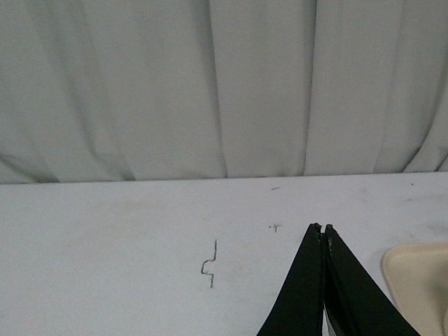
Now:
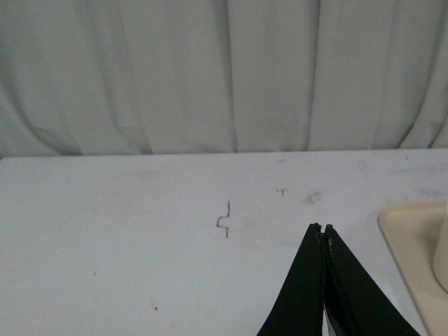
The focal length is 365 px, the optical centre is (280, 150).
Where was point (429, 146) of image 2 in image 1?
[436, 169]
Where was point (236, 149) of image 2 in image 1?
[225, 175]
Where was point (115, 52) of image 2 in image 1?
[86, 75]
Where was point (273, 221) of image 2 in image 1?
[264, 266]
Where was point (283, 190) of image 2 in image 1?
[276, 226]
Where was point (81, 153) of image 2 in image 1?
[57, 180]
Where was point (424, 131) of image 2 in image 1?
[432, 155]
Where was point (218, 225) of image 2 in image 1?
[203, 271]
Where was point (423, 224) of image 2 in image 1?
[432, 269]
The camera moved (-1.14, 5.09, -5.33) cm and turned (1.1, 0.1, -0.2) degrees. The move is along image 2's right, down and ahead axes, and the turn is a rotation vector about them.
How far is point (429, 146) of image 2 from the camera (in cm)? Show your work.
In image 1: (436, 169)
Lens distortion: small
With the camera's turn undone = (436, 169) rotated by (-1.1, -0.1, 0.2) degrees = (435, 177)
Shift in y = 177 − 146 = 31 px
Pixels from centre = 177 − 150 = 27 px
Depth = (focal length × move down − pixels from centre × move ahead) ÷ shift = (365 × 5.09 − 27 × (-5.33)) ÷ 31 = (1857.85 − (-143.91)) ÷ 31 = 2001.76 ÷ 31 = 64.6 cm
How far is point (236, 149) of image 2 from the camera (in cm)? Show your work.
In image 1: (225, 175)
Lens distortion: small
With the camera's turn undone = (225, 175) rotated by (-1.1, -0.1, 0.2) degrees = (224, 182)
Shift in y = 182 − 149 = 33 px
Pixels from centre = 182 − 150 = 32 px
Depth = (focal length × move down − pixels from centre × move ahead) ÷ shift = (365 × 5.09 − 32 × (-5.33)) ÷ 33 = (1857.85 − (-170.56)) ÷ 33 = 2028.41 ÷ 33 = 61.5 cm
